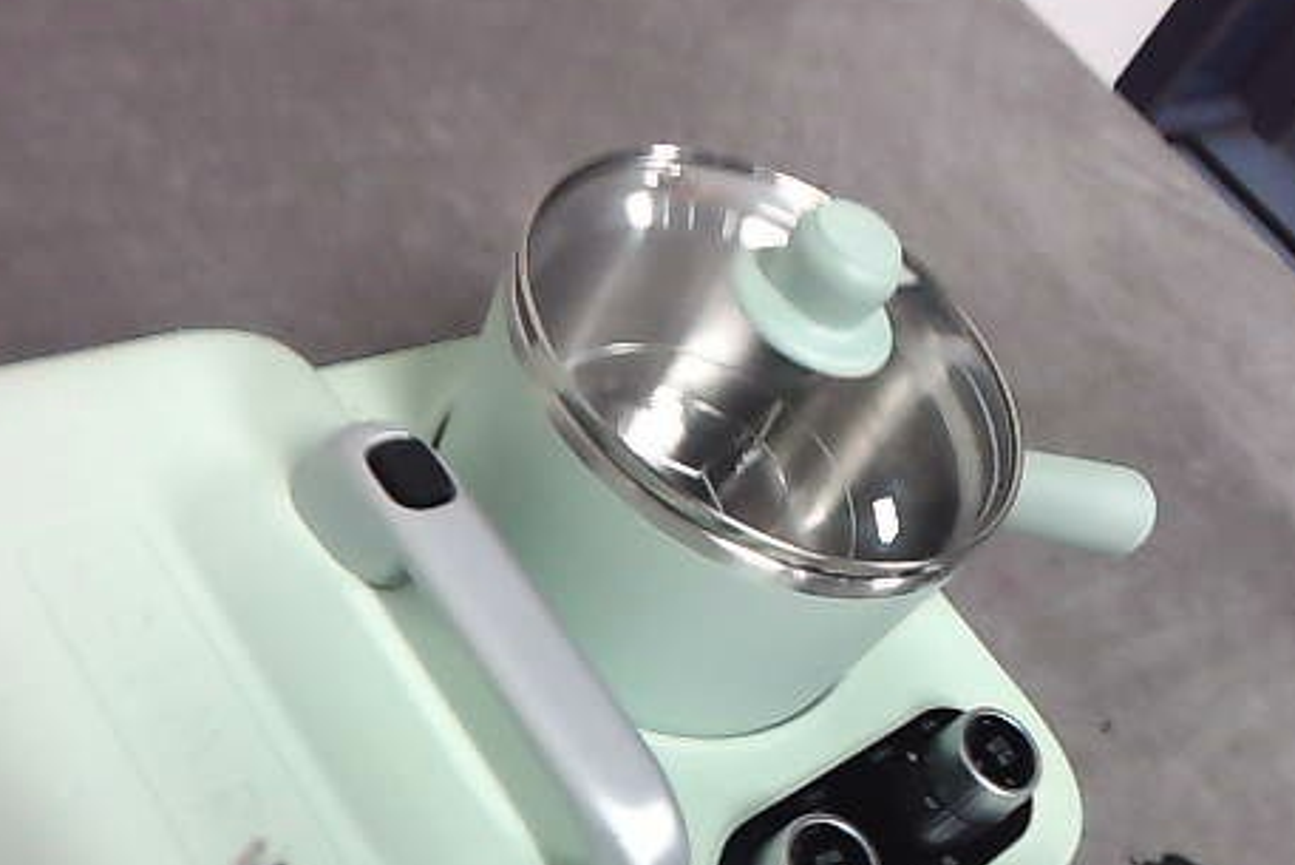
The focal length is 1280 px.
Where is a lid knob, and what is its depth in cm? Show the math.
Pixel: (811, 293)
Opposite edges: (796, 231), (876, 369)
Size in pixels = sqrt((876 - 796)^2 + (369 - 231)^2) = 160 px
Actual size: about 4.2 cm
Depth = focal length * actual size / size in pixels = 1280 * 4.2 / 160 = 33.6 cm
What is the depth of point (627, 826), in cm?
27.6
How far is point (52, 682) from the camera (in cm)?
28.3
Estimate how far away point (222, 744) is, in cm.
29.1
